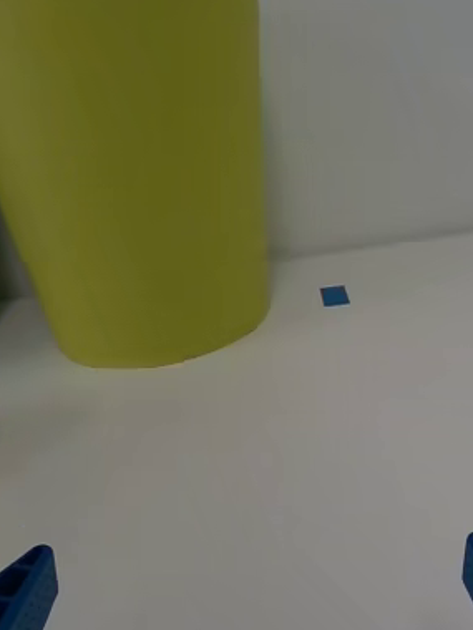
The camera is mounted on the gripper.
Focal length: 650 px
<question>Quick sanity check: pixel (170, 227) more than 180 millimetres out from the camera? True or false?</question>
<answer>true</answer>
<question>Pixel (352, 153): how much farther than pixel (102, 624)? Reply in plain English.</question>
<answer>Pixel (352, 153) sits 324 millimetres further back.</answer>
<question>which one is more distant pixel (113, 204) or pixel (355, 494)
Reply in plain English.</question>
<answer>pixel (113, 204)</answer>
<question>What distance separates pixel (60, 249) from the camera? Reply in plain English.</question>
<answer>About 394 millimetres from the camera.</answer>
